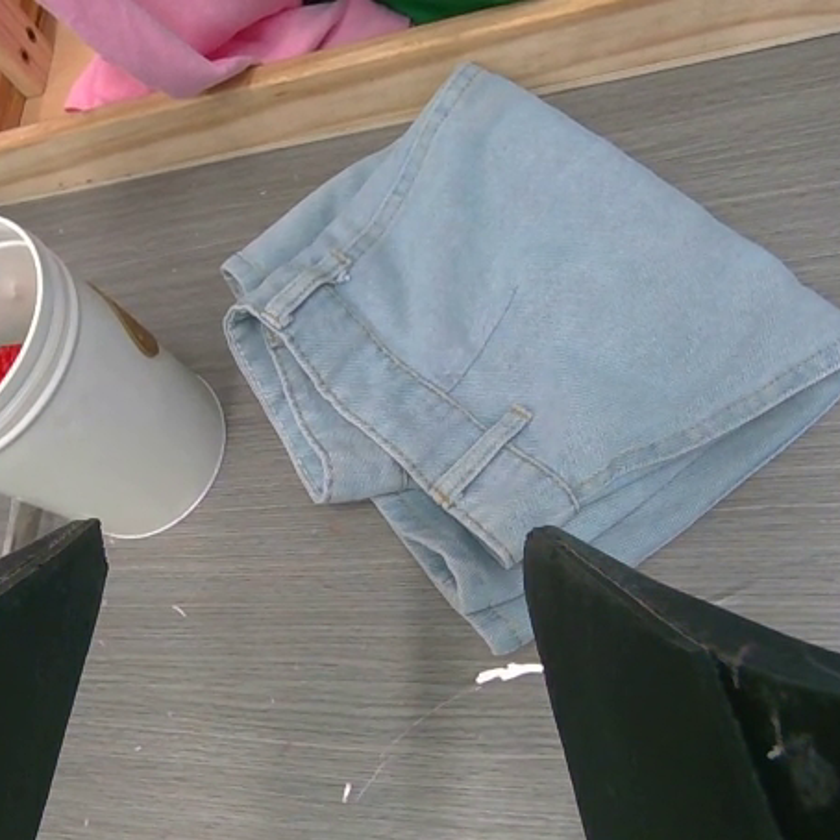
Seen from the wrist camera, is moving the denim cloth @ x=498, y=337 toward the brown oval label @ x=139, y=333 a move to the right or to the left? Left
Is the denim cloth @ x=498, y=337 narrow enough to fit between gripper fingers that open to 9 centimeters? No
